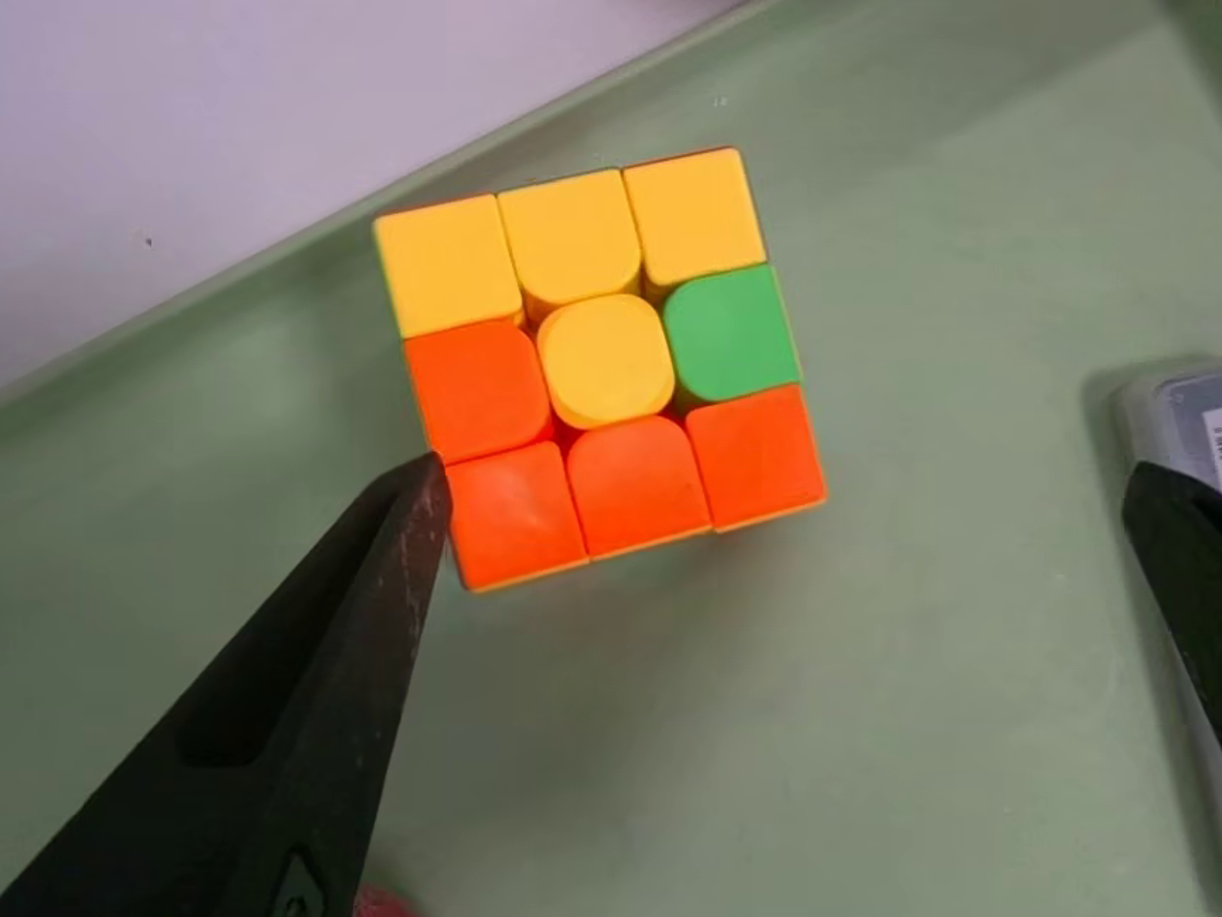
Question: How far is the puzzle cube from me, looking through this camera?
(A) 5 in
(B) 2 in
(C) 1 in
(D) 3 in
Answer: A

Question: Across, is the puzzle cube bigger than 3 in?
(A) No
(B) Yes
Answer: A

